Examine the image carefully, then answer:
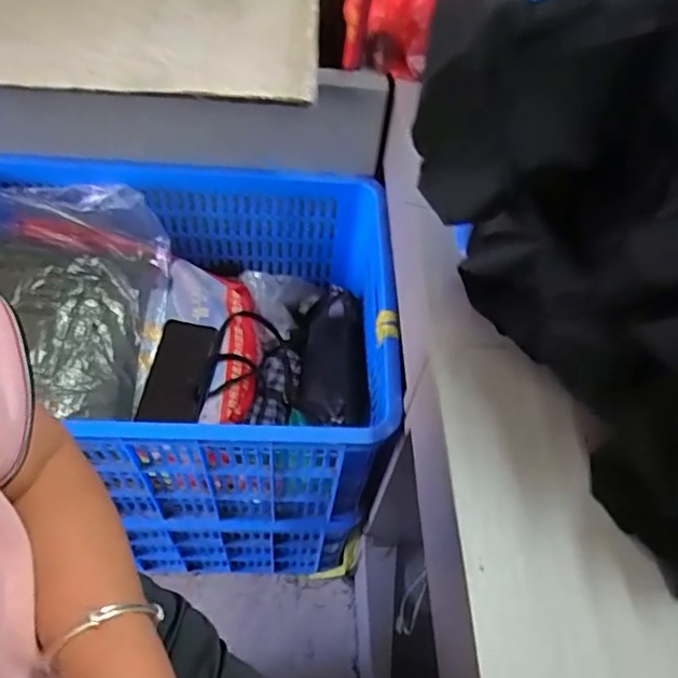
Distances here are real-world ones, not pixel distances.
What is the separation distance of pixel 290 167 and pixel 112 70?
0.247 meters

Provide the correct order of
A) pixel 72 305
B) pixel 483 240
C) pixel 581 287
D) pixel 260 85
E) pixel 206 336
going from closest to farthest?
pixel 581 287, pixel 483 240, pixel 260 85, pixel 72 305, pixel 206 336

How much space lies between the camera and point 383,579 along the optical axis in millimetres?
947

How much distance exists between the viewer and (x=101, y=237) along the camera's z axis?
0.876 metres

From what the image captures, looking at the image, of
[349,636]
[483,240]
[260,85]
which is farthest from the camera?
[349,636]

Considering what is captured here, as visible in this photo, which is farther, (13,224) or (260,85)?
(13,224)

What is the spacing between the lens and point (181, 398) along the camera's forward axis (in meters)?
0.864

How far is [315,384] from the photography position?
871mm

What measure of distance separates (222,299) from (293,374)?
0.156 metres

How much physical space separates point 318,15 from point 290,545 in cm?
78.1

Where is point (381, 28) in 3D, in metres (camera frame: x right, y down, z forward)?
(0.051, -0.378, 0.762)

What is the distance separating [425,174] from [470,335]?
0.183 meters

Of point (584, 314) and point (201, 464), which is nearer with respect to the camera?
point (584, 314)

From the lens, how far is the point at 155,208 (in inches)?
34.42

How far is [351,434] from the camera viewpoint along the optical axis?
0.648m

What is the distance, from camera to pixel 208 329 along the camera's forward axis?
892mm

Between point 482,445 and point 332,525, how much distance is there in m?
0.445

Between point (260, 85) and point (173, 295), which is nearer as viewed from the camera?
point (260, 85)

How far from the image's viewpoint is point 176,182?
85.1 centimetres

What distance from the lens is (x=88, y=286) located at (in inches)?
32.69

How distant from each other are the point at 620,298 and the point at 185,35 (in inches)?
24.82

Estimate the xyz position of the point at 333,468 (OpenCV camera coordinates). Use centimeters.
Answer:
(-0.7, 15.7, 73.0)

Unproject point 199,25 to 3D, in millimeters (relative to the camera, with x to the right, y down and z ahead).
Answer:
(-176, -395, 786)
